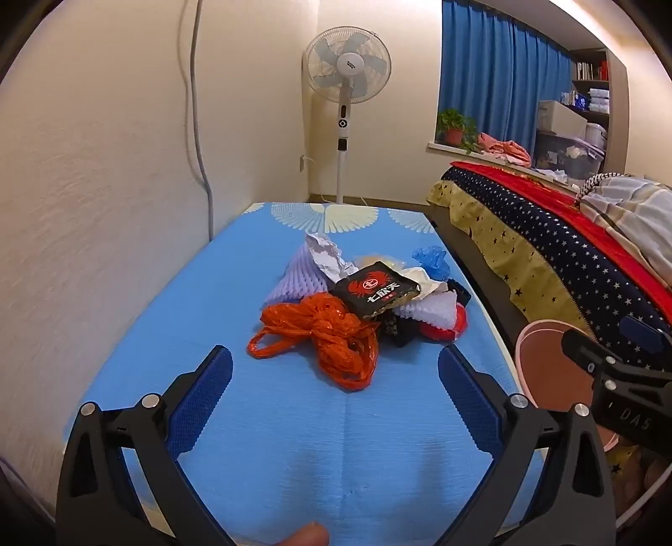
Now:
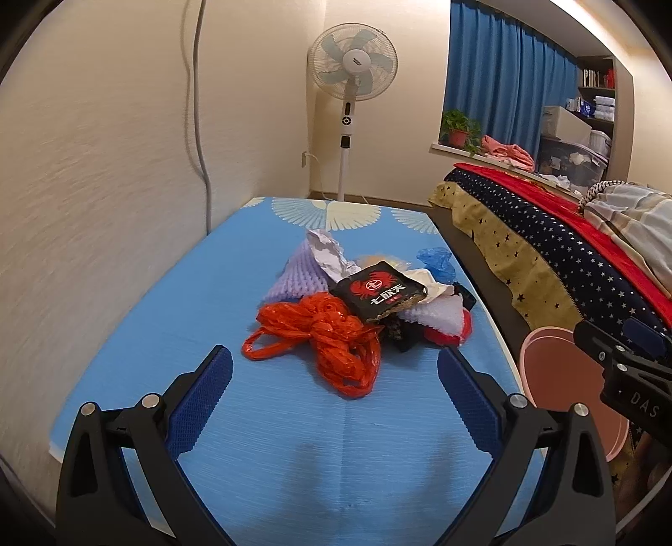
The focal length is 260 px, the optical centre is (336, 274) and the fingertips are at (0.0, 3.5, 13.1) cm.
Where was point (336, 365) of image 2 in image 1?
[336, 360]
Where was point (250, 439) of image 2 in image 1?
[253, 432]
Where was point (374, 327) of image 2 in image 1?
[371, 324]
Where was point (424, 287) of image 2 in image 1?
[418, 284]
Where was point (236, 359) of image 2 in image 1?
[239, 358]
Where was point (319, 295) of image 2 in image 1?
[319, 295]
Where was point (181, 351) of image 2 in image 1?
[187, 354]
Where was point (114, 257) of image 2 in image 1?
[121, 267]
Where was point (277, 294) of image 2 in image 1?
[279, 295]
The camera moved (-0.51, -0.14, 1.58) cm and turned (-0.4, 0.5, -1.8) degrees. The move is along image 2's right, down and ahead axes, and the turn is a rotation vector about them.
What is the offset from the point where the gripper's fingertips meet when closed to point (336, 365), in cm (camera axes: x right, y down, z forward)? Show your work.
In image 1: (336, 360)
Lens distortion: small
Corrected for the turn = (336, 360) rotated by (0.4, -0.5, 1.8) degrees = (331, 358)
Disparity in y = 358 - 365 = -7 px, too small to triangulate
Estimated depth ≈ 21.3 cm
Right of the camera ≈ -0.1 cm
Down from the camera ≈ 7.8 cm
From the fingertips = (right, down, depth) - fingertips = (-0.1, 7.8, 21.3) - (0.0, 3.5, 13.1) = (-0.1, 4.3, 8.2) cm
Is that point where the fingertips would close? no
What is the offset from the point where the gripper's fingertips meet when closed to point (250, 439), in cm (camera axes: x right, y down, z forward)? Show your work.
In image 1: (253, 432)
Lens distortion: too large to triangulate
Estimated depth ≈ 16.5 cm
Right of the camera ≈ -6.7 cm
Down from the camera ≈ 13.0 cm
From the fingertips = (right, down, depth) - fingertips = (-6.7, 13.0, 16.5) - (0.0, 3.5, 13.1) = (-6.7, 9.5, 3.4) cm
Is that point where the fingertips would close? no
